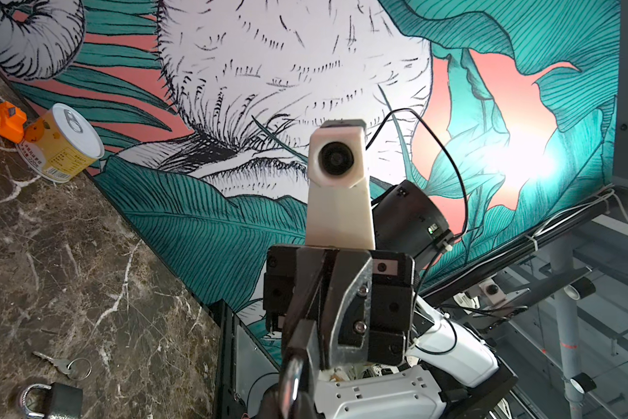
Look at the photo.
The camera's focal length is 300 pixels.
> In a mirror-image copy of this photo, is the ringed key at pixel (65, 365) to the left or right of the silver shackle at pixel (292, 381)?
right
> To find the silver shackle at pixel (292, 381) in the image after spotting the ringed key at pixel (65, 365), should I look right or left?
right
> After mirroring the image top-to-bottom, on which side of the gripper, left or right, would the orange toy car at pixel (5, 120) sit?
left
> If the image is revealed gradually from the bottom up, which of the silver shackle at pixel (292, 381) or the yellow can at pixel (63, 143) appears last?
the yellow can
> Would it be a mistake to say the silver shackle at pixel (292, 381) is farther from the camera than the orange toy car at pixel (5, 120)?
yes
